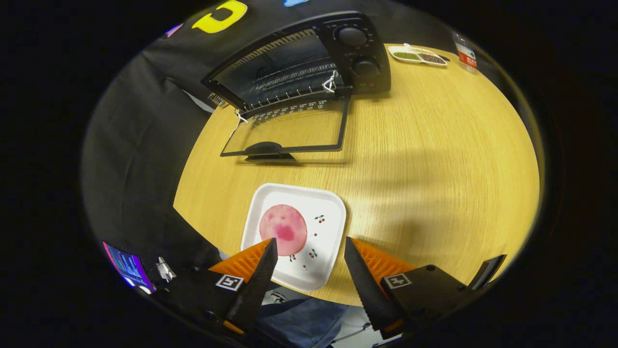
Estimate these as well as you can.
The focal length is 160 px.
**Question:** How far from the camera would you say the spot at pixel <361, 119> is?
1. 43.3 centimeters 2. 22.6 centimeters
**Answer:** 2

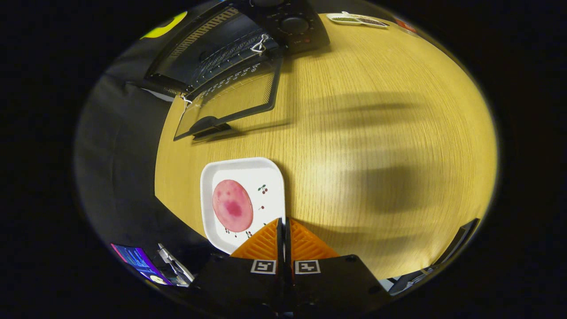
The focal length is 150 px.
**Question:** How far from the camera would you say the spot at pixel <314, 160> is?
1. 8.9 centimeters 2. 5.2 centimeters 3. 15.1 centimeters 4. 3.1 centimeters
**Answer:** 3

